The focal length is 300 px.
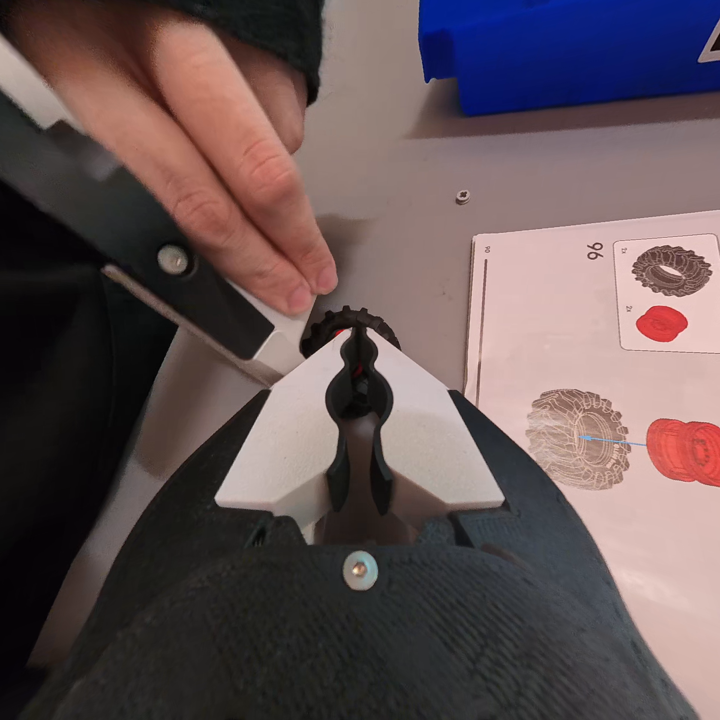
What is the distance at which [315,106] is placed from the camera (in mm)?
267

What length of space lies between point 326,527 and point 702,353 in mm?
177

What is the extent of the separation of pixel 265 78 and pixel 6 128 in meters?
0.062

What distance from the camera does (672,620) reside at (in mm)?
96

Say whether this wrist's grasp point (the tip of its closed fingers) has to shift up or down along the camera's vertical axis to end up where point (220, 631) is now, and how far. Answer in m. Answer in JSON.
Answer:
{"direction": "down", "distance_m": 0.053}

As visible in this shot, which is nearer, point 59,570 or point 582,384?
point 582,384

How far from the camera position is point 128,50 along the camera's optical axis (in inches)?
2.55

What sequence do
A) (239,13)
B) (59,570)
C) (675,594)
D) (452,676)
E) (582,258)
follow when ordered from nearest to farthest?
1. (452,676)
2. (239,13)
3. (675,594)
4. (582,258)
5. (59,570)

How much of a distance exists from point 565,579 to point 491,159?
212mm

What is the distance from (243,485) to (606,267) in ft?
0.568

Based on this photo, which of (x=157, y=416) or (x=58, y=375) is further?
(x=157, y=416)

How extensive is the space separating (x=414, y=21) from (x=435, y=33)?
0.143 metres

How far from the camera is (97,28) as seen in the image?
0.201 feet

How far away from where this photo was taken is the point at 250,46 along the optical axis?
78 mm

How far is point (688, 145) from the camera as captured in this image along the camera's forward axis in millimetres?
145

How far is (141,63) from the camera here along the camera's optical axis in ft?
0.217

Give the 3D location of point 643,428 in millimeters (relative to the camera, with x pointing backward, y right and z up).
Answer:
(-116, 109, -26)

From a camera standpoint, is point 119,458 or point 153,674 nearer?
point 153,674

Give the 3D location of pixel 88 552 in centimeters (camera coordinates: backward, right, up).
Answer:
(-20.4, -18.3, -13.0)

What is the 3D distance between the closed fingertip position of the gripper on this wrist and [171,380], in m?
0.162

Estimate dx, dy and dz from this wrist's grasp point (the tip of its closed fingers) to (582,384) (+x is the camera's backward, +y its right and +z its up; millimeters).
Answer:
(24, 95, -25)

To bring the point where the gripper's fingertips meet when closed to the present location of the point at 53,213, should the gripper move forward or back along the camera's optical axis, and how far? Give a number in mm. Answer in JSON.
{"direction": "back", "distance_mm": 100}

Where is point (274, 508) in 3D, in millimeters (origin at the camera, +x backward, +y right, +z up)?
(-63, -18, -31)

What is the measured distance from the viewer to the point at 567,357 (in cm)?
13.4

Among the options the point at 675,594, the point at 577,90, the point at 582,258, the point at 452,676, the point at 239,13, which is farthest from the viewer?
the point at 577,90

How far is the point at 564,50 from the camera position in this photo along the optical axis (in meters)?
0.152

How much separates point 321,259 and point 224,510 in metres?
0.084
